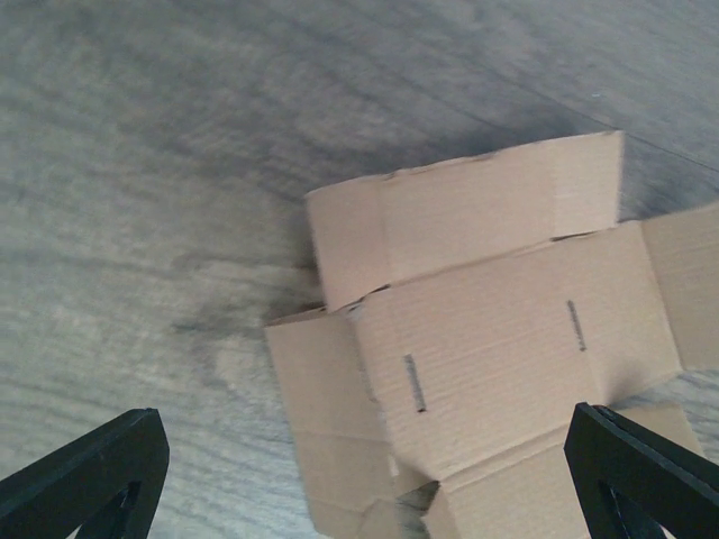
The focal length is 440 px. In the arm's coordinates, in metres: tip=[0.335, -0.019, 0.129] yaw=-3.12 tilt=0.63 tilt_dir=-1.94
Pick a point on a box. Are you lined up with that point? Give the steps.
Box: pixel (492, 298)
Spot straight below the gripper: (307, 387)
Gap right in the picture ≈ 0.106 m
Gap up in the picture ≈ 0.042 m
Picture right, in the arm's axes = (cos(yaw), sin(yaw)) = (cos(-3.12), sin(-3.12)) = (-1.000, -0.022)
Picture up, in the arm's axes = (-sin(yaw), cos(yaw)) = (0.022, -1.000)
Move = gap right * picture right + gap up * picture up = 0.106 * (-1.000, -0.022) + 0.042 * (0.022, -1.000) = (-0.105, -0.044) m
Goal = tip + move = (0.335, -0.019) + (-0.105, -0.044) = (0.230, -0.063) m
Length of the move = sqrt((-0.105)^2 + (-0.044)^2) = 0.114 m
Lined up (within 0.02 m)? 0.114 >= 0.02, so no
